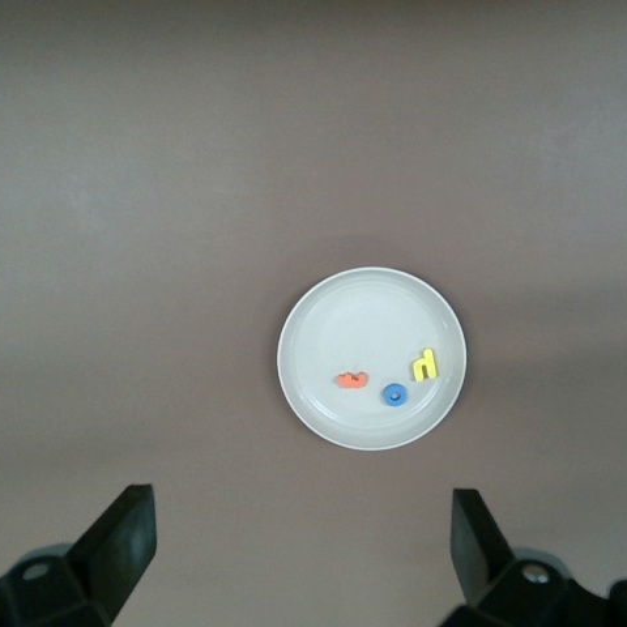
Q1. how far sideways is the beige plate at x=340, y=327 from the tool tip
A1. Right: 13 millimeters

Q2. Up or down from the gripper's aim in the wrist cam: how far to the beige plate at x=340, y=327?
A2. Up: 3 millimeters

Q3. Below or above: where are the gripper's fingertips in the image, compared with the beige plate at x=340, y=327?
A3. Below

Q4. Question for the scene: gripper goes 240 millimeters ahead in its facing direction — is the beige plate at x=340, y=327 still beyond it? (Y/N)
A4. Y

